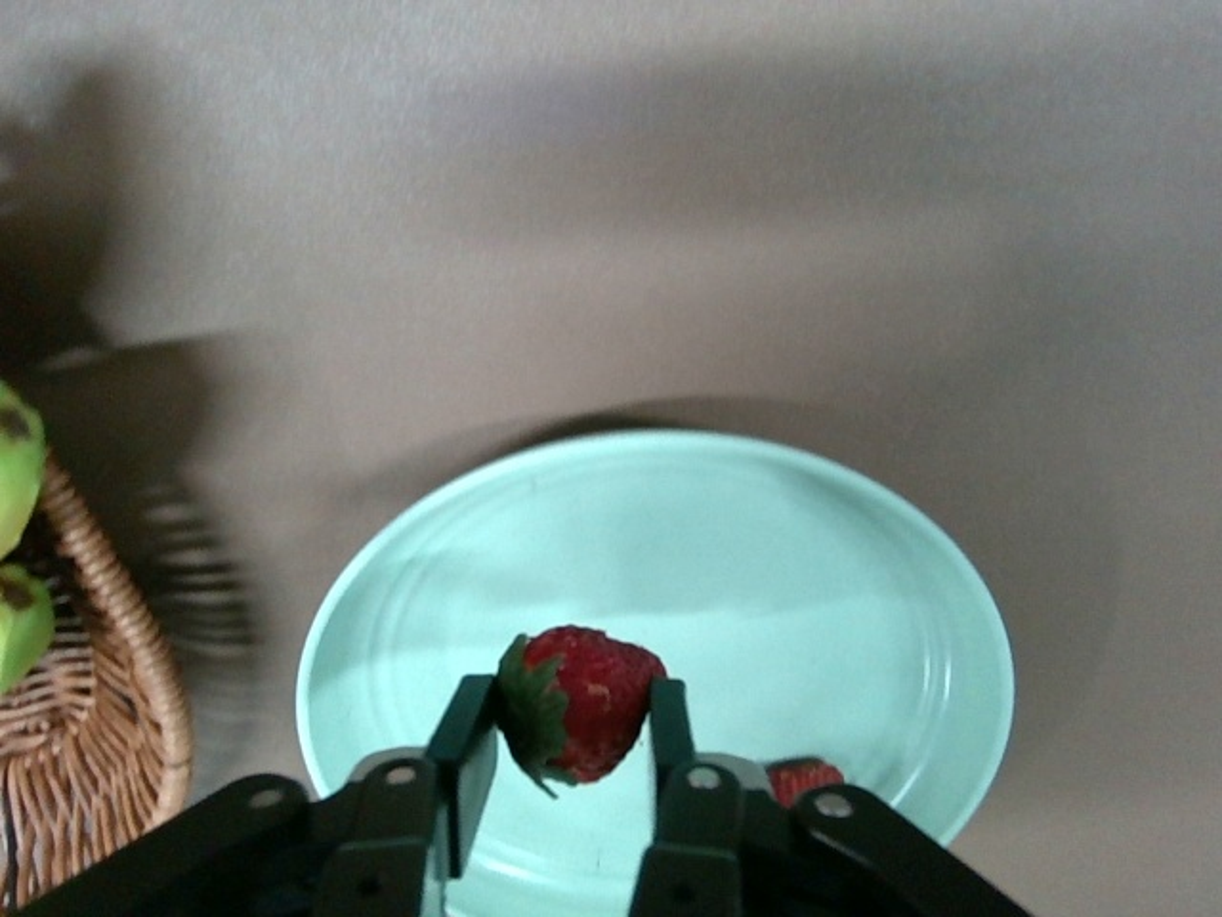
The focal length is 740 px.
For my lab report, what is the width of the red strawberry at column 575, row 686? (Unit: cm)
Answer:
roughly 3.0 cm
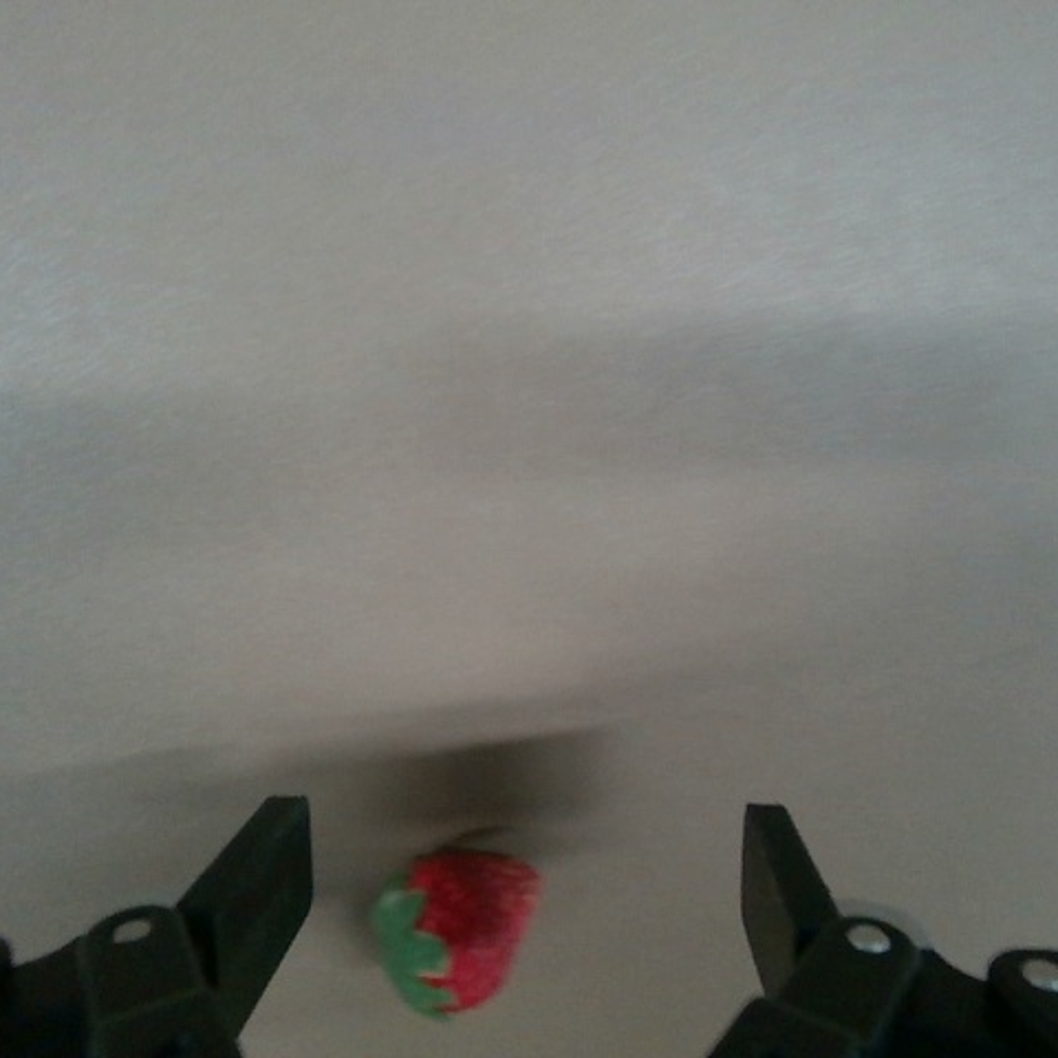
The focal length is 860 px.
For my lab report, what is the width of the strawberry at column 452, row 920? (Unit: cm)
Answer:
roughly 2.9 cm
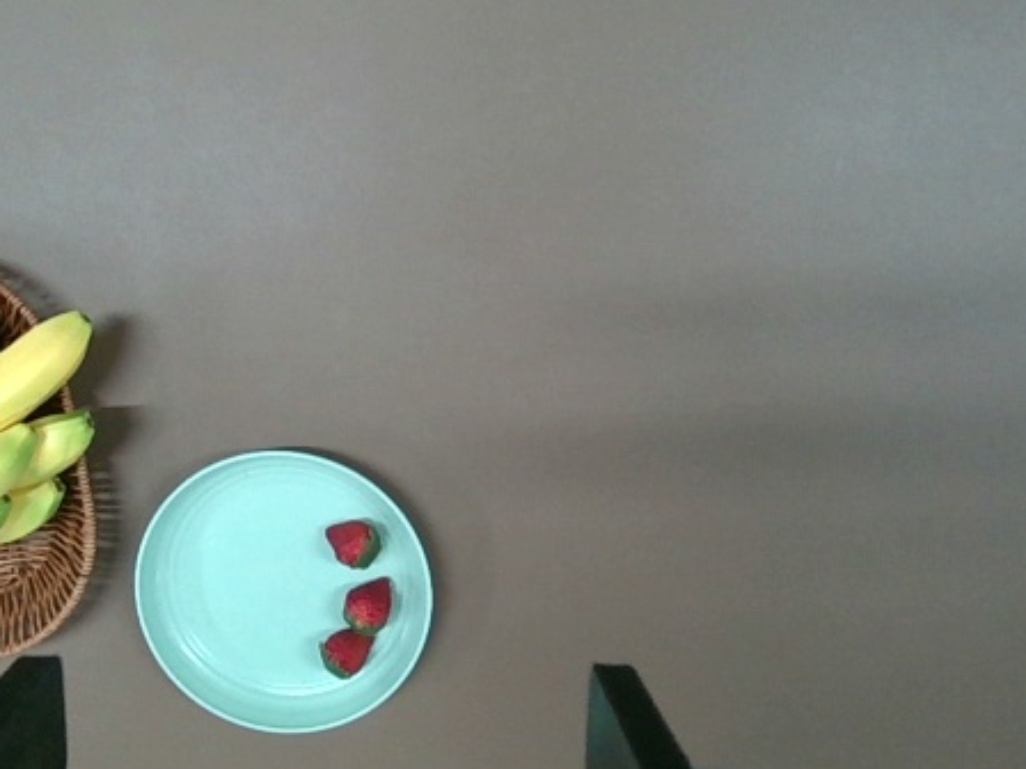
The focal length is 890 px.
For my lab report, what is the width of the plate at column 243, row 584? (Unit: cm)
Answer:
roughly 19.8 cm
